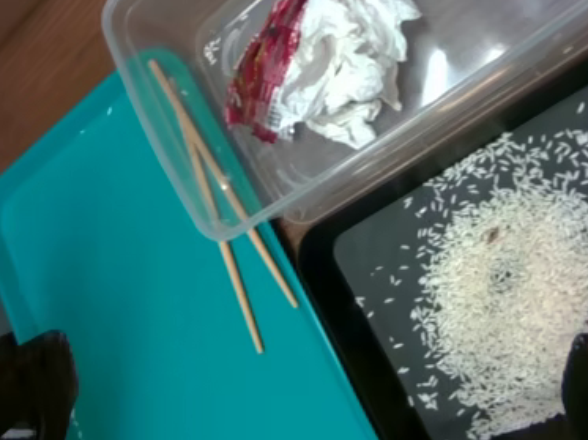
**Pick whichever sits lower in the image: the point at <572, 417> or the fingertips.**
The point at <572, 417>

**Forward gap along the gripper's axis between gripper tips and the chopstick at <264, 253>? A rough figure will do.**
Approximately 26 cm

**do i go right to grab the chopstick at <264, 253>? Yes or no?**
No

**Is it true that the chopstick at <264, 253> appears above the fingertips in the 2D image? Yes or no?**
Yes

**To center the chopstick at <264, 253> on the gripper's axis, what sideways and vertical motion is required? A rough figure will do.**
4 cm left, then 15 cm down

